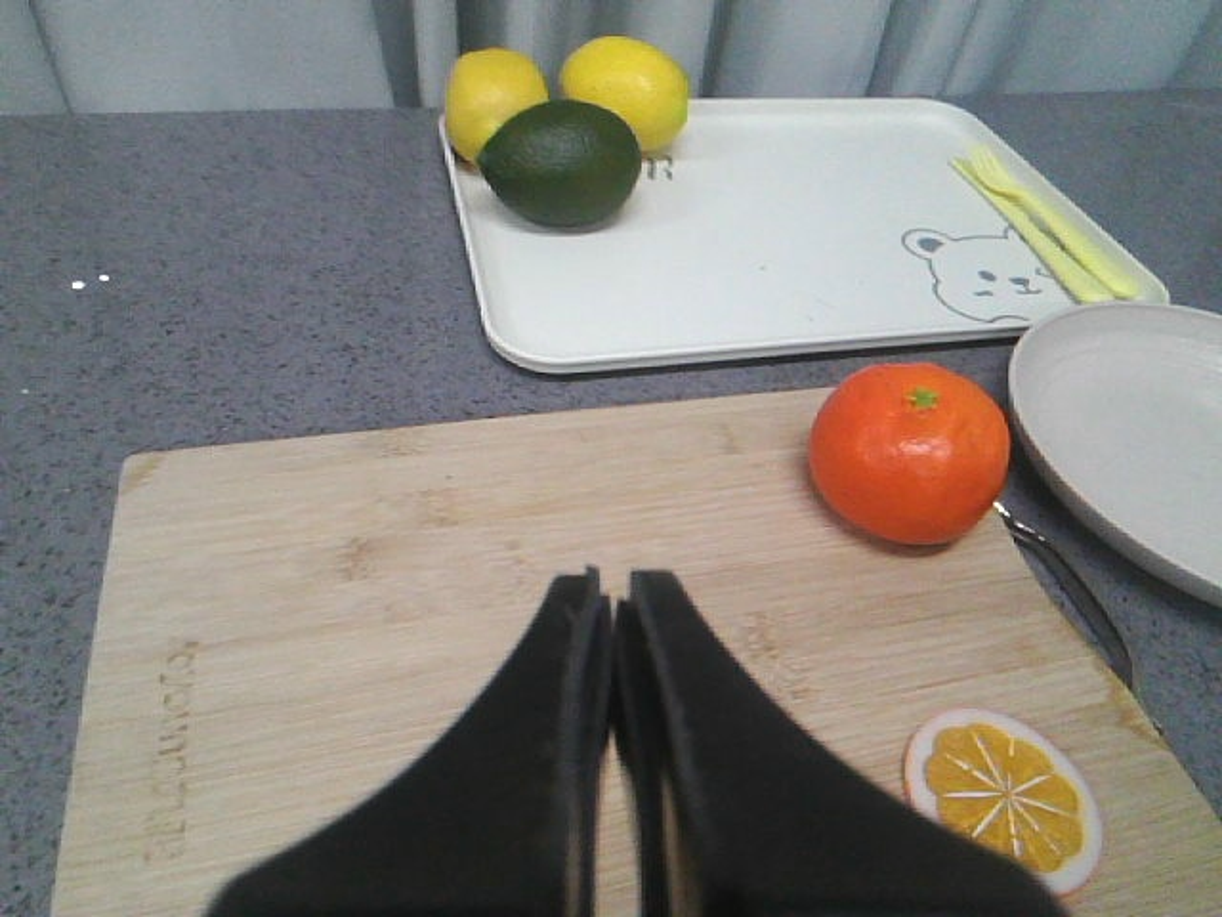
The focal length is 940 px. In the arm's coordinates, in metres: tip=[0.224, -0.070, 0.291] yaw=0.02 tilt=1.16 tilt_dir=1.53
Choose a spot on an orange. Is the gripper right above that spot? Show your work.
Orange: at (909, 440)
Spot straight below the gripper: below the picture
Gap right in the picture ≈ 0.126 m
Gap up in the picture ≈ 0.173 m
Picture right, in the arm's axes = (cos(yaw), sin(yaw)) = (cos(0.02), sin(0.02)) = (1.000, 0.020)
Picture up, in the arm's axes = (-sin(yaw), cos(yaw)) = (-0.020, 1.000)
Move = gap right × picture right + gap up × picture up = 0.126 × (1.000, 0.020) + 0.173 × (-0.020, 1.000) = (0.123, 0.176) m
Goal = tip + move = (0.224, -0.070) + (0.123, 0.176) = (0.347, 0.106) m
Distance to move = √(0.123² + 0.176²) = 0.215 m
Lined up (within 0.02 m)? 0.215 ≥ 0.02, so no
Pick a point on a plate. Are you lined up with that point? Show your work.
Plate: at (1117, 381)
Spot straight below the gripper: below the picture
Gap right in the picture ≈ 0.284 m
Gap up in the picture ≈ 0.290 m
Picture right, in the arm's axes = (cos(yaw), sin(yaw)) = (cos(0.02), sin(0.02)) = (1.000, 0.020)
Picture up, in the arm's axes = (-sin(yaw), cos(yaw)) = (-0.020, 1.000)
Move = gap right × picture right + gap up × picture up = 0.284 × (1.000, 0.020) + 0.290 × (-0.020, 1.000) = (0.278, 0.296) m
Goal = tip + move = (0.224, -0.070) + (0.278, 0.296) = (0.502, 0.226) m
Distance to move = √(0.278² + 0.296²) = 0.406 m
Lined up (within 0.02 m)? 0.406 ≥ 0.02, so no
